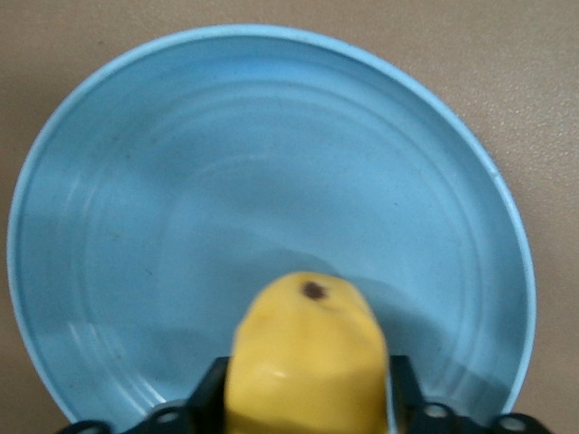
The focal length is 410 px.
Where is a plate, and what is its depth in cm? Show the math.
Location: (226, 158)
Endpoints: (9, 231), (520, 220)
Span in pixels = sqrt((520 - 9)^2 + (231 - 220)^2) = 511 px
True span ≈ 18.2 cm
Depth = focal length * true span / span in pixels = 410 * 18.2 / 511 = 14.6 cm
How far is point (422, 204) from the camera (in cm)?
14.8
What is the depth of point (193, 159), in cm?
15.7
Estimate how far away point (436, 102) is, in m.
0.123
